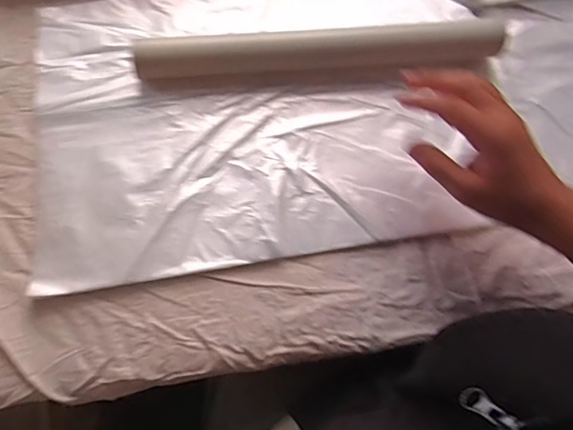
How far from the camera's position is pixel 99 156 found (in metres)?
0.40

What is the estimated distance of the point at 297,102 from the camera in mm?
440

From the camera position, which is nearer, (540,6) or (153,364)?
(153,364)

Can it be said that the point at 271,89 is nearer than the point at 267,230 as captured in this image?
No

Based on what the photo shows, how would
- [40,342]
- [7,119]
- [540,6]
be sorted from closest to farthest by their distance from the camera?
[40,342] < [7,119] < [540,6]

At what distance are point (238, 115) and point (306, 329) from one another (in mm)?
202

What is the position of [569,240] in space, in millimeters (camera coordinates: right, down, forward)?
(195, 14, 348)

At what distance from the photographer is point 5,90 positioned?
0.41m

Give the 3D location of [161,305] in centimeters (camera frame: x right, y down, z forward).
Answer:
(-10.6, 7.3, 38.2)

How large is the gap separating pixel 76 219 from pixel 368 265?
258mm

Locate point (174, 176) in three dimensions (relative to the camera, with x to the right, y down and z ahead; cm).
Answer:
(-10.3, -3.6, 40.4)

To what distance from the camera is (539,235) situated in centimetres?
35.5

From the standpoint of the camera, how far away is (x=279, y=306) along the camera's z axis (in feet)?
1.29

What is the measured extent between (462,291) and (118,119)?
1.127ft

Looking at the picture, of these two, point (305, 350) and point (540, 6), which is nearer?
point (305, 350)

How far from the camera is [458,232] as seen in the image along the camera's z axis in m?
0.42

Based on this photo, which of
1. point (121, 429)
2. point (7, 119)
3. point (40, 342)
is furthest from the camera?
point (121, 429)

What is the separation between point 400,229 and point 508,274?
9.4cm

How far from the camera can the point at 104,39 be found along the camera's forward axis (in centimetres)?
43.4

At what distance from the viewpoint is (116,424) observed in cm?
69.6

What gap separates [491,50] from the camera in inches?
17.80

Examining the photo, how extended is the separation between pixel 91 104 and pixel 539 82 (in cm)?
44.4

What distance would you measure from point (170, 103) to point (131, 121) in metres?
0.04
